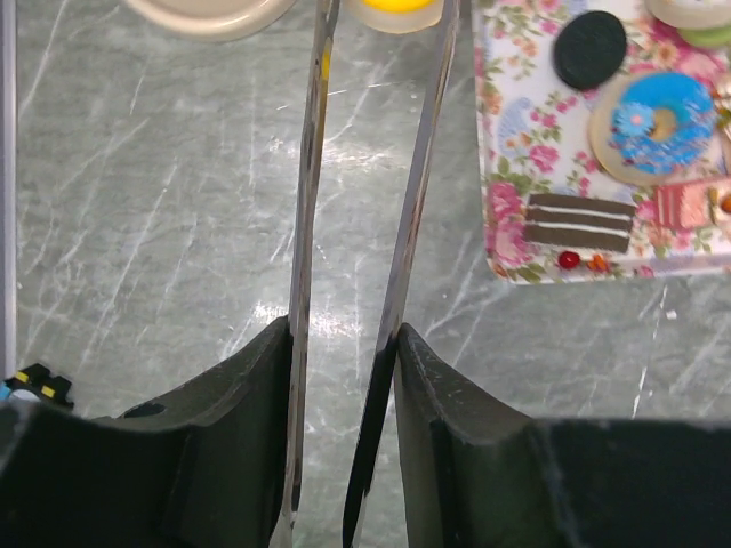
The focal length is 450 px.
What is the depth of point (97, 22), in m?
0.329
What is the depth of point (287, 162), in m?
0.332
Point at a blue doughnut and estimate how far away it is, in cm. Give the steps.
Pixel: (674, 91)
Endpoints: (644, 170), (681, 75)
Size in pixels = √((681 - 644)² + (170 - 75)²) = 102 px
Physical size ≈ 5.9 cm
Depth = focal length × physical size / size in pixels = 450 × 5.9 / 102 = 26.0 cm
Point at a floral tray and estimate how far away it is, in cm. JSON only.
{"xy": [531, 119], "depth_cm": 30.8}
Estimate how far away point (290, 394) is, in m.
0.131
